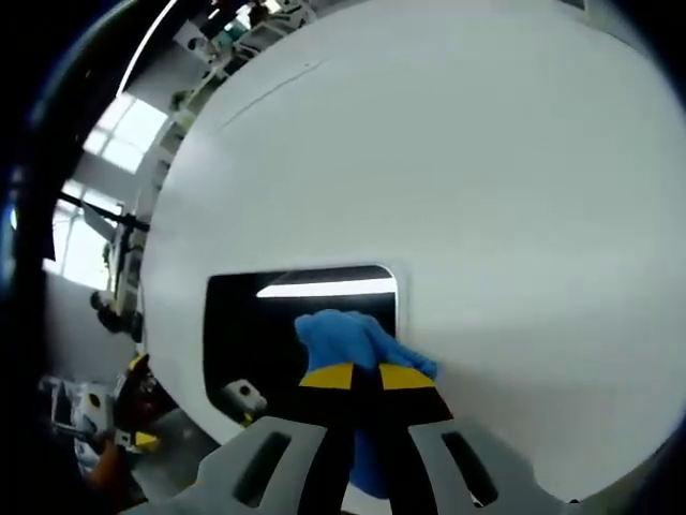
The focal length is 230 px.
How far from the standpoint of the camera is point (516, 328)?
104mm

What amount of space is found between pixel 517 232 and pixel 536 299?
0.04 meters

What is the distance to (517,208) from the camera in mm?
117

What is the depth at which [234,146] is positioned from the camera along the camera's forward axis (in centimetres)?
31.0

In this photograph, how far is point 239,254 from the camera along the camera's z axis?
8.72 inches

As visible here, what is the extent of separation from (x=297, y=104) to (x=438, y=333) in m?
0.32

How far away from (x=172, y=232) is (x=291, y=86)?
38.3cm

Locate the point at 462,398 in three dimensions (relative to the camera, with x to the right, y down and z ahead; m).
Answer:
(0.065, 0.083, 0.107)

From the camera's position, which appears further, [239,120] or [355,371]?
[239,120]

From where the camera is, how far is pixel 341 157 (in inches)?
7.46

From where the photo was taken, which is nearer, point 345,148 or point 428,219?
point 428,219

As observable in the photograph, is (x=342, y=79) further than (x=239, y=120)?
No

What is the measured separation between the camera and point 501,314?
0.11 meters

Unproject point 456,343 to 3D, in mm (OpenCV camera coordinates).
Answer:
(60, 49, 118)

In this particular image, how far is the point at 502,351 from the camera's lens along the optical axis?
10.5 cm

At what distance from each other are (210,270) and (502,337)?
306 millimetres

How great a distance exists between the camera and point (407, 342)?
13.0 centimetres

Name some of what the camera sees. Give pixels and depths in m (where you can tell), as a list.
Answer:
- white table (482,162): 0.133 m
- blue cleaning cloth (348,336): 0.114 m
- mirror (245,322)
